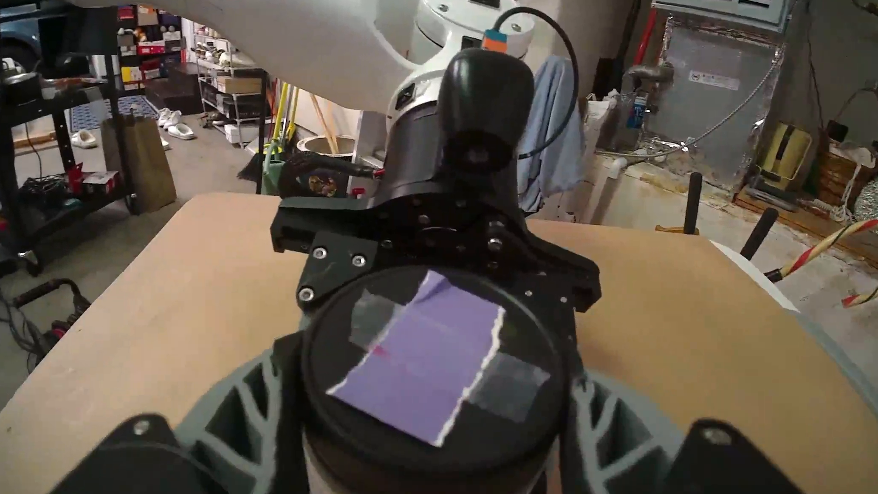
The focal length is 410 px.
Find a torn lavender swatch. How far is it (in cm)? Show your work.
Location: (418, 367)
Edges: (380, 332), (477, 384)
Span in pixels = √((477 - 380)² + (384 - 332)²) = 110 px
True span ≈ 2.8 cm
Distance from the camera = focal length · true span / span in pixels = 410 · 2.8 / 110 = 10.4 cm
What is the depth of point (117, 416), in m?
0.161
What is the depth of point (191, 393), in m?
0.178
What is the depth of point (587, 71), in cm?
144.8
